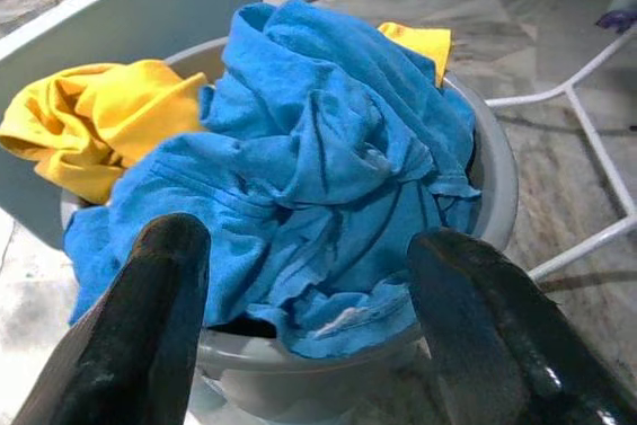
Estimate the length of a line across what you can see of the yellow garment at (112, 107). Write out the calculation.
Actual span ~ 12.3 cm
Edge pixels: (35, 168), (166, 67)
Apparent span = sqrt((166 - 35)**2 + (168 - 67)**2) = 165 px
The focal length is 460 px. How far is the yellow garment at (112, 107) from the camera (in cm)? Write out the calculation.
Distance = focal length * actual span / apparent span = 460 * 12.3 / 165 = 34.3 cm
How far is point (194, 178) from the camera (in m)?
0.276
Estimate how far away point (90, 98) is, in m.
0.326
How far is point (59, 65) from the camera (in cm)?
39.0
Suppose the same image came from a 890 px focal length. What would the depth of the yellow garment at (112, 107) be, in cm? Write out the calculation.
Distance = focal length * actual span / apparent span = 890 * 12.3 / 165 = 66.3 cm
